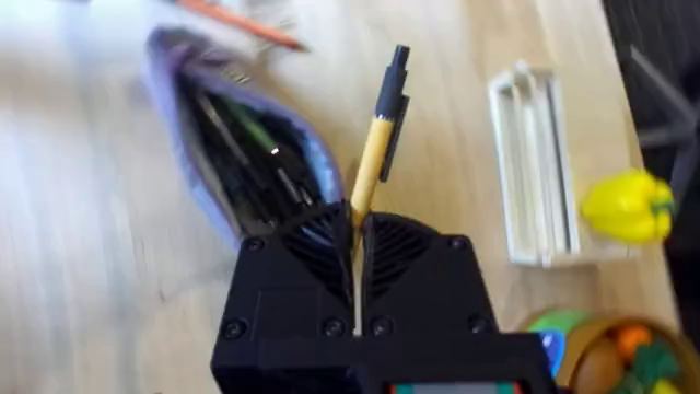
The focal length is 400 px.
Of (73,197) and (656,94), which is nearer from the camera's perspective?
(73,197)

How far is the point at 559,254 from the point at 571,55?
0.794 feet

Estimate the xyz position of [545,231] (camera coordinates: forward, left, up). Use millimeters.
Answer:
(390, -185, -39)

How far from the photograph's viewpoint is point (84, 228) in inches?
13.54

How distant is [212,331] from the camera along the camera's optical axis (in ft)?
1.156

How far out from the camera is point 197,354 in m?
0.347

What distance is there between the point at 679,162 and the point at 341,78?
4.524ft

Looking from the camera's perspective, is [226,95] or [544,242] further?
[544,242]

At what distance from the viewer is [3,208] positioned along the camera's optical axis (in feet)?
1.098

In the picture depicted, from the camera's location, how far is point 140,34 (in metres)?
0.375

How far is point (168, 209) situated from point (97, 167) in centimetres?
7.1

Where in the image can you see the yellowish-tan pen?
(375, 142)

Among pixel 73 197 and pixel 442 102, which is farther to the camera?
pixel 442 102

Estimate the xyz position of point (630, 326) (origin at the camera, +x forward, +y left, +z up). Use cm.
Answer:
(33.7, -23.2, -11.4)

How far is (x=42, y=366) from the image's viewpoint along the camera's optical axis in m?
0.324

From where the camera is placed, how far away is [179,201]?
36.1 centimetres

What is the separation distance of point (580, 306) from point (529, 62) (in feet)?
0.892

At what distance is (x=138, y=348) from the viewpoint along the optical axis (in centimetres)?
33.9
